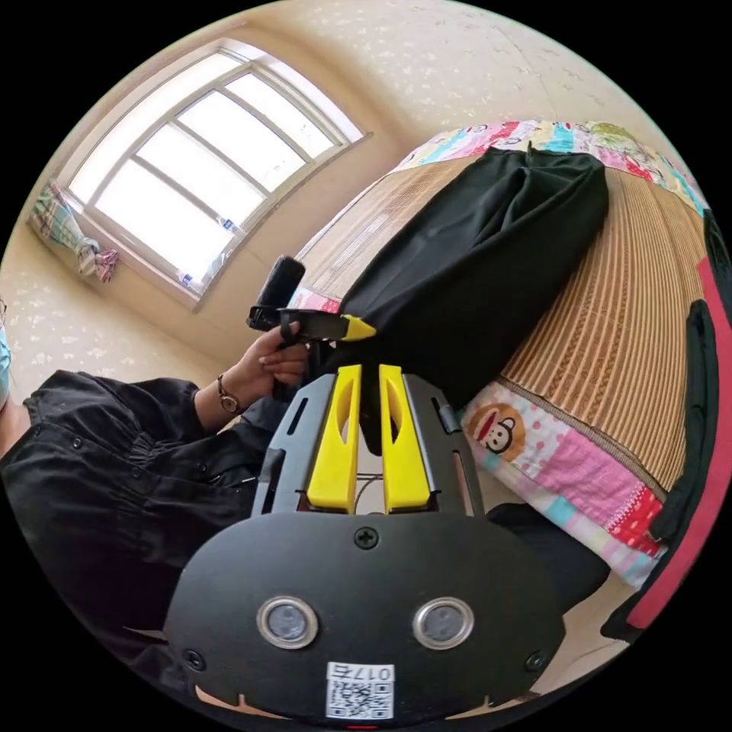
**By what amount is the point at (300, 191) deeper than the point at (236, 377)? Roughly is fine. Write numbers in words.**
Eighty-two centimetres.

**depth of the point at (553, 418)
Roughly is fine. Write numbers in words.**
Sixteen centimetres.

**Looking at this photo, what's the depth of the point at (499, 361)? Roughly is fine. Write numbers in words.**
Twenty-one centimetres.

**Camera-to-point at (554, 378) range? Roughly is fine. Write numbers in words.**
Seventeen centimetres.

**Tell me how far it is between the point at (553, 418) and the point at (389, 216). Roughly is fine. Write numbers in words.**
Seventy-one centimetres.

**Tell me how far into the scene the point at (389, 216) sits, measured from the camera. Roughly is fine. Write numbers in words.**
Fifty-nine centimetres.

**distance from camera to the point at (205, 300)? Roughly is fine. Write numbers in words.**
One hundred fourteen centimetres.

